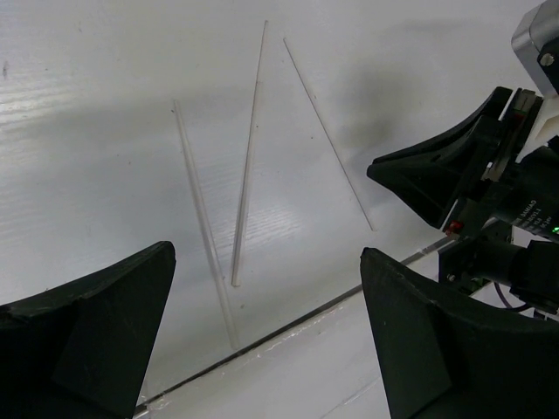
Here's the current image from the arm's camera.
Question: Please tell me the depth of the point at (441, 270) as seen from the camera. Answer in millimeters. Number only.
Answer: 492

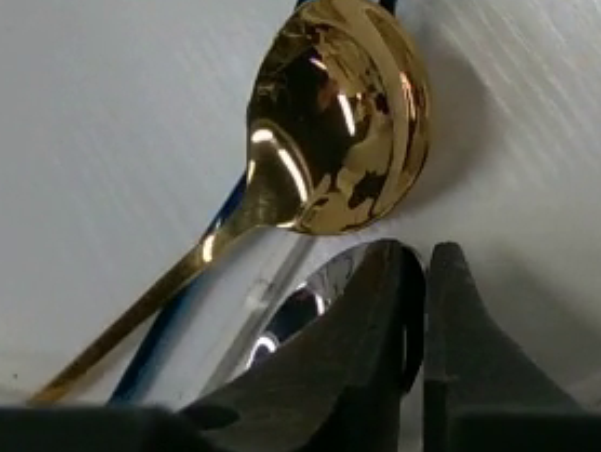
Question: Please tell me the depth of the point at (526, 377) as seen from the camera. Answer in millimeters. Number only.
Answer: 86

